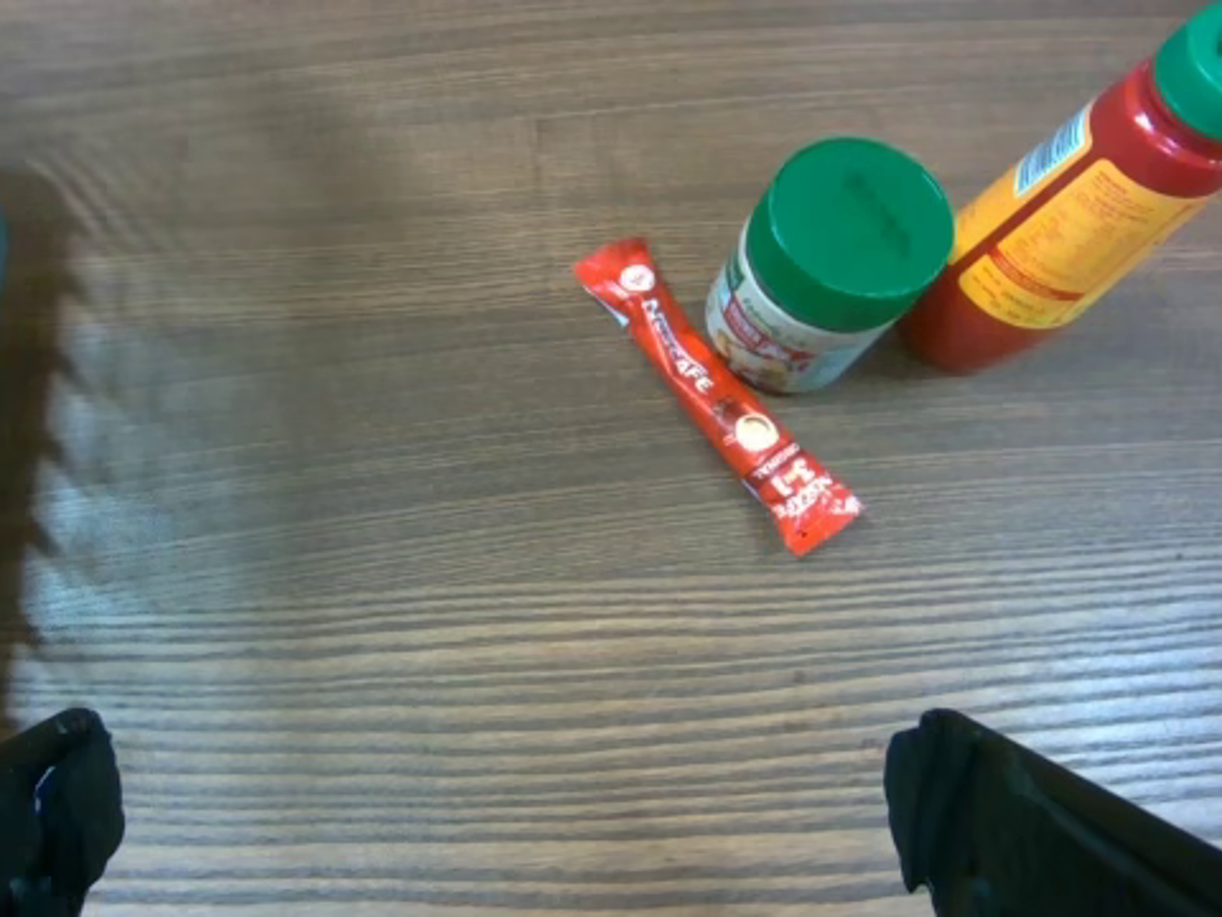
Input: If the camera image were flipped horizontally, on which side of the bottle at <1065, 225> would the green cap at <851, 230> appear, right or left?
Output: right
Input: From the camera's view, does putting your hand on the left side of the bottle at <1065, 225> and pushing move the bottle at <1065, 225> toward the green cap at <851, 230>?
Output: no
